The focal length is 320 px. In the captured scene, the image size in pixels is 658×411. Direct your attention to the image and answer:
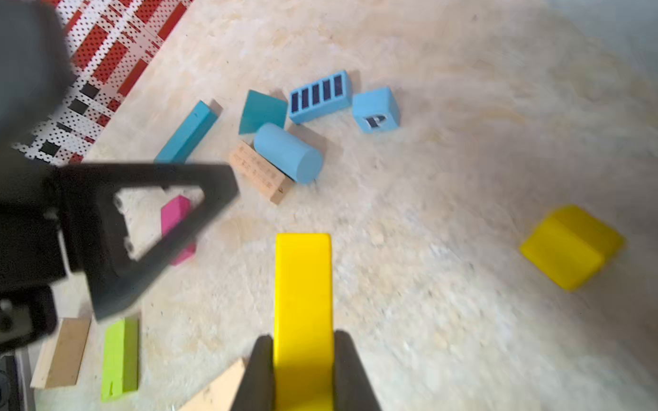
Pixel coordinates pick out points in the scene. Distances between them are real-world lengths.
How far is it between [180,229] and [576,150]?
0.723 ft

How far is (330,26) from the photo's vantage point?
31.7 centimetres

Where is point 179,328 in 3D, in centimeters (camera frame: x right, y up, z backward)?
(-13.5, -10.2, -28.3)

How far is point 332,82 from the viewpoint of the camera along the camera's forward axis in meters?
0.274

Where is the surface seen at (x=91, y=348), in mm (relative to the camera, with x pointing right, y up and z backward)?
(-253, -141, -326)

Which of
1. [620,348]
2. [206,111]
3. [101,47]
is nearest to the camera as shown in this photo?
[620,348]

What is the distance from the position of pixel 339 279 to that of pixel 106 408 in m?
0.254

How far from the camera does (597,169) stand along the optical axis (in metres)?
0.191

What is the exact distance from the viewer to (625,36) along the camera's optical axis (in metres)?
0.164

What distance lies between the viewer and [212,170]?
0.437 feet

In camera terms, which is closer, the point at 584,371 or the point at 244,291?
the point at 584,371

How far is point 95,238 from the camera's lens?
0.127 meters

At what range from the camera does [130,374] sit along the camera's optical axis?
0.917ft

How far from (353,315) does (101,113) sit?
54.0cm

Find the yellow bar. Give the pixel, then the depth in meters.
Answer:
[303,289], 0.094 meters

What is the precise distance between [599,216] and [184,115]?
0.401 metres

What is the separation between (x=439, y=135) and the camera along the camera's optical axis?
0.235m

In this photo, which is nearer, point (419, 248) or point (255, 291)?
point (419, 248)
